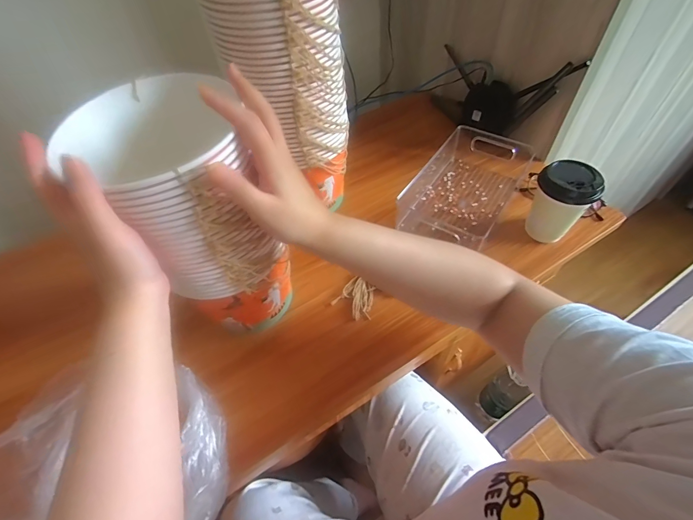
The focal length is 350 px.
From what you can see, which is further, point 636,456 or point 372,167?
point 372,167

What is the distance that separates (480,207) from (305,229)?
0.409 metres

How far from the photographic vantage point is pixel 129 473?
0.838ft

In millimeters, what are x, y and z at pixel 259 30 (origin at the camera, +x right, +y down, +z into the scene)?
(-97, -258, 389)

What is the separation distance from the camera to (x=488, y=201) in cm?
63.3

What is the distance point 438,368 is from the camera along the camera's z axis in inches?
32.90

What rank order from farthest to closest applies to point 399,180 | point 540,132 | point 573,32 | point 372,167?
point 372,167 → point 399,180 → point 540,132 → point 573,32

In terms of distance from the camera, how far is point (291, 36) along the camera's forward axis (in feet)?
1.265

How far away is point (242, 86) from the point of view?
31.1 cm

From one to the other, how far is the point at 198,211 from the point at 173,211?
1.9 cm

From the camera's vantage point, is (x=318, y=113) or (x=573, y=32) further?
(x=573, y=32)

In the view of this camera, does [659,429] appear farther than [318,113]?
No

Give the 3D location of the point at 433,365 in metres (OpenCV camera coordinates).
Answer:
(0.212, 0.256, 0.840)

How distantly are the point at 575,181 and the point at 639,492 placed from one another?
0.407 m

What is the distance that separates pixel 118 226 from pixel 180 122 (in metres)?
0.149

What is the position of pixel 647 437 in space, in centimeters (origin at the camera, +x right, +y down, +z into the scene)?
(19.6, 11.5, 22.2)

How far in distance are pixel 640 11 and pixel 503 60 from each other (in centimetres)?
21.3

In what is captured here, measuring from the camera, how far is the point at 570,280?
1.310 metres

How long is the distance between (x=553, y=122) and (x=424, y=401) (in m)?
0.575

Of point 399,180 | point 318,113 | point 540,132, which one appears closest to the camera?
point 318,113

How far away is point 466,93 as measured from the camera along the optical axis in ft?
2.501

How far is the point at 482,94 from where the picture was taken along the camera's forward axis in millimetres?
725

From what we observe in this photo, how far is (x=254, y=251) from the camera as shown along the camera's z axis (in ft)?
1.221
